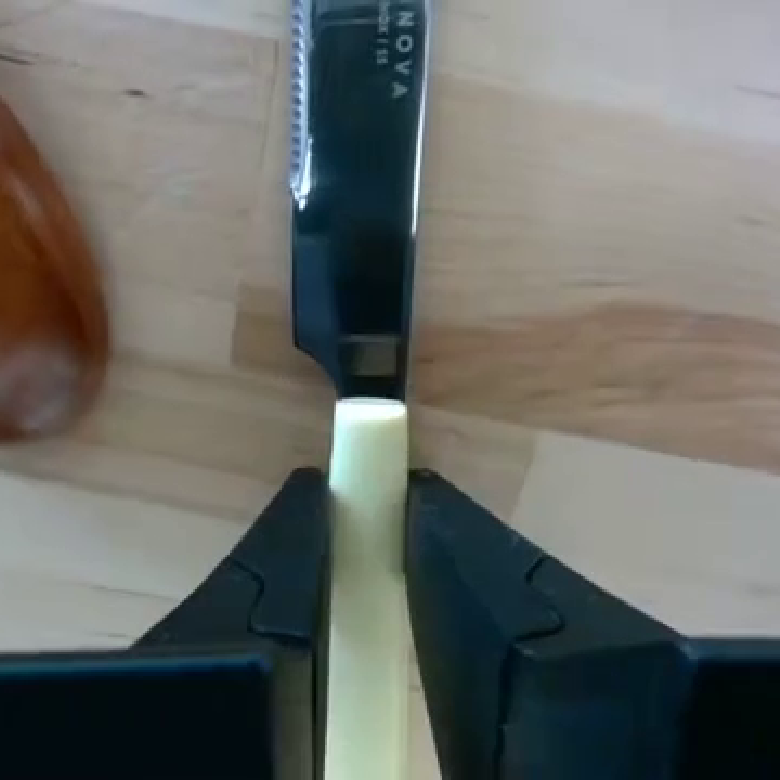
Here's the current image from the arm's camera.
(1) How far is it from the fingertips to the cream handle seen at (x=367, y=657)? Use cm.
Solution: 2.9 cm
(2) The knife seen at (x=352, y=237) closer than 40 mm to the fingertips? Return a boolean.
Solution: false
